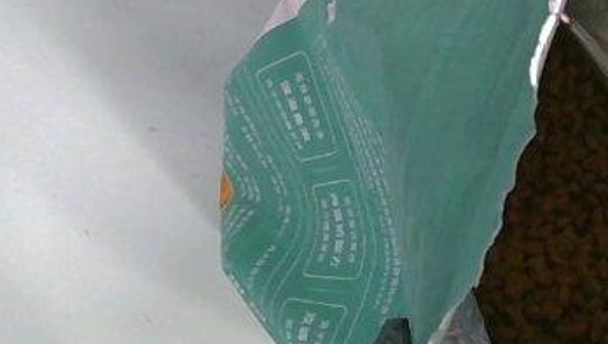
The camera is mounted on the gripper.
Depth of pixel x=196, y=159 from the viewer? Answer in cm. 48.4cm, roughly.
Range to pixel x=41, y=304? Answer in cm. The camera is 49.5cm from pixel x=41, y=304.
How far away from the viewer does pixel x=105, y=330 sit? Answer in cm. The camera is 48.2cm from pixel x=105, y=330.
From pixel x=86, y=67, how far is pixel x=105, y=330? Answer in cm. Estimated: 16.7cm.
Tell me the distance from the camera to pixel x=152, y=20. Answer in cm. 50.7cm from the camera.
